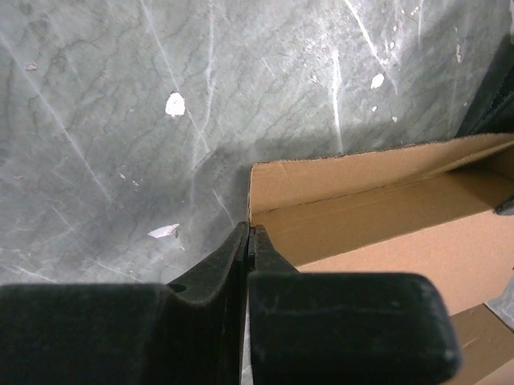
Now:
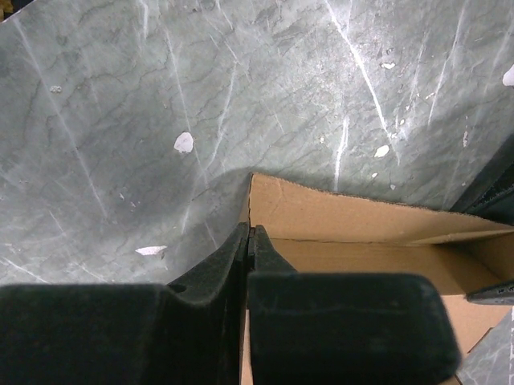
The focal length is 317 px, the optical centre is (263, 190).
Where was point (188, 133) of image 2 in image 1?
[177, 93]
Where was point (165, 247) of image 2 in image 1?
[177, 225]
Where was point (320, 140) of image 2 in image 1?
[313, 79]
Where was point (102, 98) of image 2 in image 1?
[81, 69]
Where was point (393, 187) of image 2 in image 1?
[395, 119]
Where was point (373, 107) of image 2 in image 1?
[359, 34]
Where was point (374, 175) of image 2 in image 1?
[374, 109]
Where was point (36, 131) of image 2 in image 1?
[20, 117]
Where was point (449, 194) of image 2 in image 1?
[452, 118]
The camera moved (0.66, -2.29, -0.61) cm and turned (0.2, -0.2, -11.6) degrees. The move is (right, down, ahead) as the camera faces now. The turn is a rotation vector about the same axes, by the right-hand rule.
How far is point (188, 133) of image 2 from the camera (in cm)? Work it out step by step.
Same point in image 1: (177, 93)
Lens distortion: small
Corrected for the turn = (177, 93) rotated by (-0.2, 0.2, 11.6) degrees = (199, 79)
Parallax in y = 79 − 133 = -54 px
Pixels from centre = 79 − 190 = -111 px
Depth = (focal length × move down − pixels from centre × move ahead) ÷ parallax = (317 × (-2.29) − (-111) × (-0.61)) ÷ (-54) = (-725.93 − 67.71) ÷ (-54) = -793.64 ÷ (-54) = 14.7 cm
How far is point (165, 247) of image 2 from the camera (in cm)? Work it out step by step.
Same point in image 1: (177, 225)
Lens distortion: small
Corrected for the turn = (177, 225) rotated by (-0.2, 0.2, 11.6) degrees = (173, 208)
Parallax in y = 208 − 247 = -39 px
Pixels from centre = 208 − 190 = 18 px
Depth = (focal length × move down − pixels from centre × move ahead) ÷ parallax = (317 × (-2.29) − 18 × (-0.61)) ÷ (-39) = (-725.93 − (-10.98)) ÷ (-39) = -714.95 ÷ (-39) = 18.3 cm
